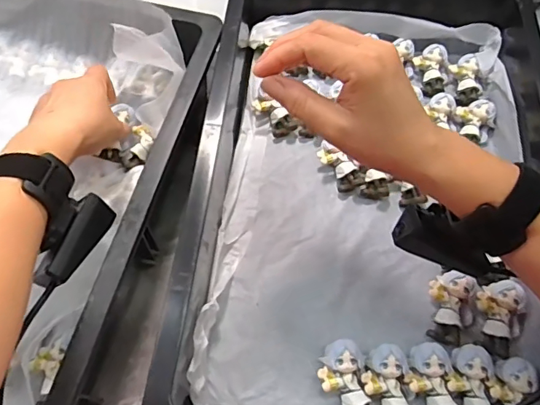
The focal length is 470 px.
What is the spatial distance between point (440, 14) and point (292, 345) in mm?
420

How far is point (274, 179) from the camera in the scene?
0.466 meters

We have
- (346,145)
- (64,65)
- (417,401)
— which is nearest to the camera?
(346,145)

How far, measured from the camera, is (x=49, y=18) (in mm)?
457

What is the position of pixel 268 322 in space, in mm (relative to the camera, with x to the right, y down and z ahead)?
(-1, 101, 408)

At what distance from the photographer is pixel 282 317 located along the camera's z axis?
0.410 metres

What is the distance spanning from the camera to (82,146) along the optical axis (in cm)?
33.8

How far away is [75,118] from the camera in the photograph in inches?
13.36

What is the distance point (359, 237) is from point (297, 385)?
5.61 inches

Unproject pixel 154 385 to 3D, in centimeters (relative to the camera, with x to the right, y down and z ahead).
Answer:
(-7.1, 11.3, 30.1)

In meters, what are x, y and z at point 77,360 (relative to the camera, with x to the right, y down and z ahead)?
(-0.123, 0.100, 0.309)

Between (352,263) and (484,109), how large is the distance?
21.2 cm

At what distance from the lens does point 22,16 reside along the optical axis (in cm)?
45.9

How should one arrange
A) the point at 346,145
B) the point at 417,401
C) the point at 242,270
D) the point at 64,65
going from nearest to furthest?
the point at 346,145 < the point at 417,401 < the point at 242,270 < the point at 64,65

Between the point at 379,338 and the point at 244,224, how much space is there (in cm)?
15.4

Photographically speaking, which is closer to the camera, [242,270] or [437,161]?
[437,161]

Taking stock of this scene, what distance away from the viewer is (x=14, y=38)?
1.559 ft

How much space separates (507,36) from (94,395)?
1.704ft

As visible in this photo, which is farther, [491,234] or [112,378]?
[112,378]

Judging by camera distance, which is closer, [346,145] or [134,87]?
[346,145]

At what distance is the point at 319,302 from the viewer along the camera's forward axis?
0.415 meters

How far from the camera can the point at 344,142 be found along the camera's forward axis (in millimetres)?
292

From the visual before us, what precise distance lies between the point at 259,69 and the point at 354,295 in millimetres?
222
